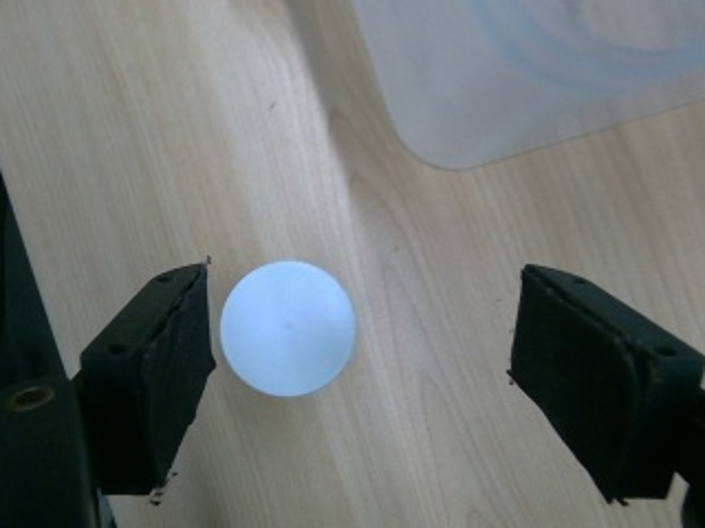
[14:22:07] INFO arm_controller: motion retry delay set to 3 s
**Question:** how much deeper in the frame is the point at (5, 348) than the point at (71, 262)
No need to be exact. Spell it out.
**Answer:** Seven centimetres

**Question:** Depth to the point @ (287, 326), please. No need to be exact. Spell it out.
**Answer:** Fourteen centimetres

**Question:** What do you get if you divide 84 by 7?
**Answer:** 84 divided by 7 is 12.

**Question:** distance camera the point at (587, 412)
No need to be exact. Spell it out.
**Answer:** Eight centimetres

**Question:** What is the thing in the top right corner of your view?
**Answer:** It's a translucent plastic container with a rounded corner, only partly in view.

**Question:** I want to know how far the point at (408, 38) is from the point @ (287, 326). No need to be exact. Spell it out.
**Answer:** Fourteen centimetres

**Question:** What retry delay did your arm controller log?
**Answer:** 3 seconds

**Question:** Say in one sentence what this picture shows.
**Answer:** It shows a round white object and part of a clear plastic container on a pale wooden surface, with black gripper fingers on either side.

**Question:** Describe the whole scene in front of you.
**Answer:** I'm looking down at a light wood-grain surface with a round white object on it, left of centre. Part of a translucent plastic container is at the top right. My two dark gripper fingers are open at the left and right of the view.

